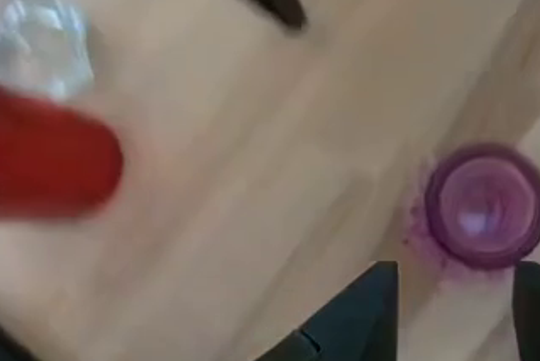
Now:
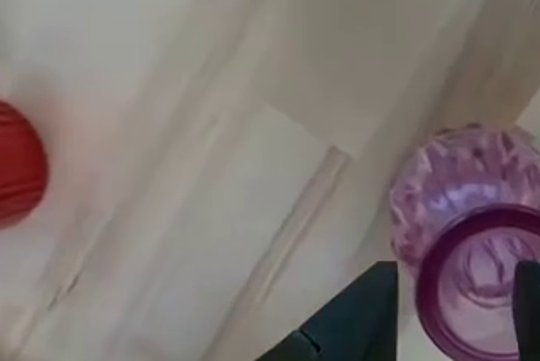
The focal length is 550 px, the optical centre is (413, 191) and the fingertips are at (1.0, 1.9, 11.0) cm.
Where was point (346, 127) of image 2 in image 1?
[367, 158]
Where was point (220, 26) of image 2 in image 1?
[278, 76]
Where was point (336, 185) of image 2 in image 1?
[355, 204]
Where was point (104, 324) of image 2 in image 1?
[139, 315]
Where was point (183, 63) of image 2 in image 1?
[244, 103]
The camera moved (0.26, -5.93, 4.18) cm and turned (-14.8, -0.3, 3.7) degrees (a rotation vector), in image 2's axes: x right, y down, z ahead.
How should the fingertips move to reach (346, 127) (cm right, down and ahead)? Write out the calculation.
Match in image 1: (367, 158)
Lens distortion: small
Without the rotation = (367, 158) rotated by (14.8, 0.3, -3.7) degrees = (361, 13)
Shift in y = 13 − 127 = -114 px
Pixels from centre = 13 − 191 = -178 px
Depth = (focal length × move down − pixels from centre × move ahead) ÷ shift = (550 × (-5.93) − (-178) × 4.18) ÷ (-114) = (-3261.5 − (-744.04)) ÷ (-114) = -2517.46 ÷ (-114) = 22.1 cm
Right of the camera = (x − centre x) × depth ÷ focal length = (346 − 413) × 22.1 ÷ 550 = -2.7 cm
Down from the camera = (y − centre y) × depth ÷ focal length = (127 − 191) × 22.1 ÷ 550 = -2.6 cm
From the fingertips = (right, down, depth) − fingertips = (-2.7, -2.6, 22.1) − (1.0, 1.9, 11.0) = (-3.7, -4.5, 11.1) cm
Between the fingers? no
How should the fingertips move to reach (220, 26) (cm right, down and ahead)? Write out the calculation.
Match in image 1: (278, 76)
Lens distortion: small
Without the rotation = (278, 76) rotated by (14.8, 0.3, -3.7) degrees = (256, -74)
Shift in y = -74 − 26 = -100 px
Pixels from centre = -74 − 191 = -265 px
Depth = (focal length × move down − pixels from centre × move ahead) ÷ shift = (550 × (-5.93) − (-265) × 4.18) ÷ (-100) = (-3261.5 − (-1107.7)) ÷ (-100) = -2153.8 ÷ (-100) = 21.5 cm
Right of the camera = (x − centre x) × depth ÷ focal length = (220 − 413) × 21.5 ÷ 550 = -7.5 cm
Down from the camera = (y − centre y) × depth ÷ focal length = (26 − 191) × 21.5 ÷ 550 = -6.5 cm
From the fingertips = (right, down, depth) − fingertips = (-7.5, -6.5, 21.5) − (1.0, 1.9, 11.0) = (-8.5, -8.4, 10.5) cm
Between the fingers? no
